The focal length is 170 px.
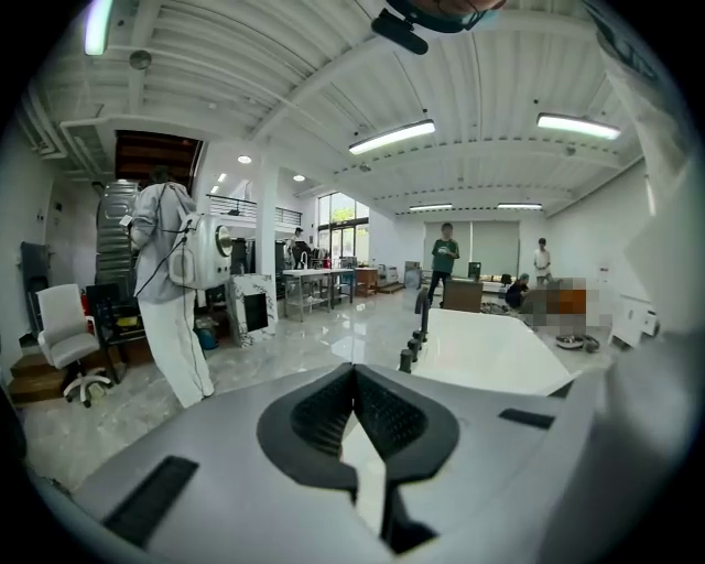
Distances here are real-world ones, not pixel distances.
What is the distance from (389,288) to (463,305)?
3570mm

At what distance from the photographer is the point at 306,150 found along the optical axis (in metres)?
2.454

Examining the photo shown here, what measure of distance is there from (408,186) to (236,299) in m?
4.528

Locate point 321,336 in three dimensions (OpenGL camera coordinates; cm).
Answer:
(-42.9, -72.8, -213.4)

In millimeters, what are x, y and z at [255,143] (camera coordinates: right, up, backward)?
(-1471, 2075, -1847)

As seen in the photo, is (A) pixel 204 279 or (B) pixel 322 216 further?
(B) pixel 322 216

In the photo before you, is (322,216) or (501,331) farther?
(322,216)

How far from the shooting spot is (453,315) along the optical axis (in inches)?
49.22

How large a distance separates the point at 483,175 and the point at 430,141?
5.901 feet

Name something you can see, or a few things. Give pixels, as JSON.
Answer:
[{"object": "white suit", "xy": [165, 288]}]

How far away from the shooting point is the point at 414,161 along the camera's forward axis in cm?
245.4

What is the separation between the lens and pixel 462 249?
514.7 cm

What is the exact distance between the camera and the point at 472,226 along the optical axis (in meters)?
4.867

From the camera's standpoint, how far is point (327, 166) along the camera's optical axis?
10.085 feet

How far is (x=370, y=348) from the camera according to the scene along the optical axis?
186.9 centimetres

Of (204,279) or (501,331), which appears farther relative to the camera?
(501,331)

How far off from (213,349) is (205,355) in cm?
13.4

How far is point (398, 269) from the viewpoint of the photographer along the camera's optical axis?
19.521 feet
